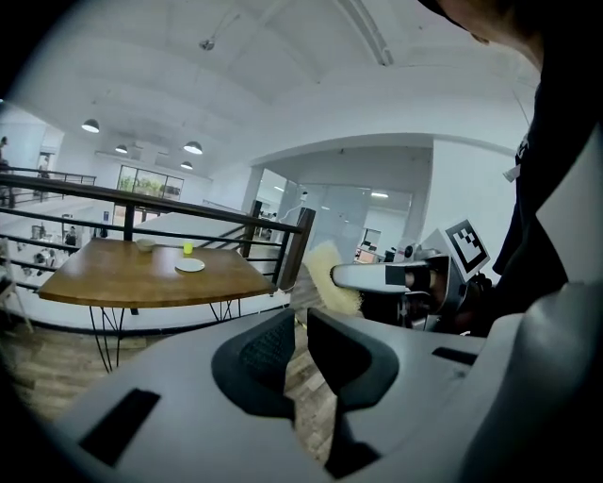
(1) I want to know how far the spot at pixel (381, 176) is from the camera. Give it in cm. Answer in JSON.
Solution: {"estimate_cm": 309}
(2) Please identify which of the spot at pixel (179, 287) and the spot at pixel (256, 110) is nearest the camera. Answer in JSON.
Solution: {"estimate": "spot at pixel (179, 287)"}
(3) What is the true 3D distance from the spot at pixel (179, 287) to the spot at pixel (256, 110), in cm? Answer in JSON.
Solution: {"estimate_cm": 427}
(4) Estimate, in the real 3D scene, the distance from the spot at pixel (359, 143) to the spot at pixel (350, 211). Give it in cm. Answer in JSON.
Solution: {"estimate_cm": 221}
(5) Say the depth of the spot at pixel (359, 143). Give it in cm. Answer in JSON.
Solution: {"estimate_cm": 159}
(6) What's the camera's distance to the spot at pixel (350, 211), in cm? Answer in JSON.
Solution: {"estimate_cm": 367}
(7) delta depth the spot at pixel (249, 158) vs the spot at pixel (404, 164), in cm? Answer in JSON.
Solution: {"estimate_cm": 57}
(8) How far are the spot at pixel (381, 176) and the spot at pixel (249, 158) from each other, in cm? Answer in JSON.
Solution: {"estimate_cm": 335}
